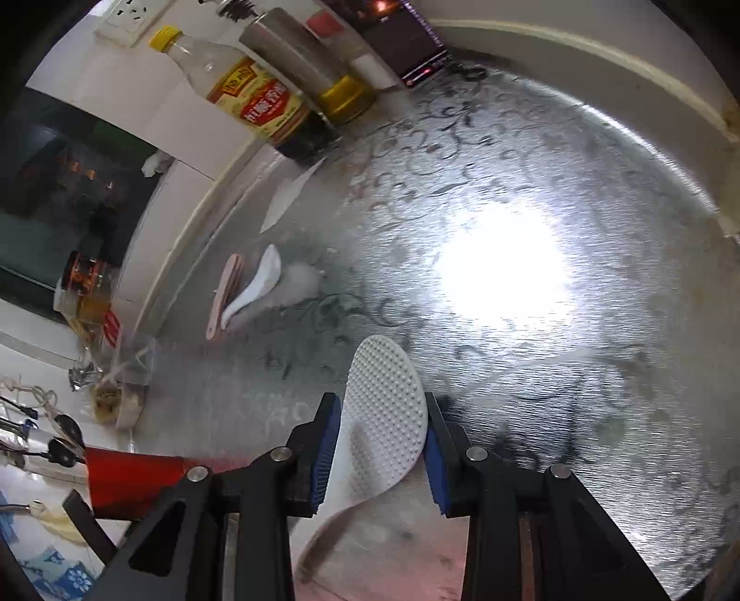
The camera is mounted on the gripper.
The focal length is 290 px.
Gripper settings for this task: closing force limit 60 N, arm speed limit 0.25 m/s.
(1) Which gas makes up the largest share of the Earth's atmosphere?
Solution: Nitrogen
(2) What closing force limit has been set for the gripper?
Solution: 60 N
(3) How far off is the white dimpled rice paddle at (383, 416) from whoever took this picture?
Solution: The depth is 0.123 m.
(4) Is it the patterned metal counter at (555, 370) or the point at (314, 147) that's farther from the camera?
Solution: The point at (314, 147) sits farther back.
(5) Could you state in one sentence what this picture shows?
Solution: A two-fingered black gripper is positioned at a white dimpled paddle on a patterned metal counter, with bottles and other utensils nearby.
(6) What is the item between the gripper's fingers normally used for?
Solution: Scooping and serving cooked rice
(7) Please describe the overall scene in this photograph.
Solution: The photograph shows a shiny metal surface with a swirling pattern, viewed at a tilt. A gripper with two black fingers is positioned around a white paddle with a dimpled face. Bottles, smaller utensils and other household items stand or lie along the edges of the surface.
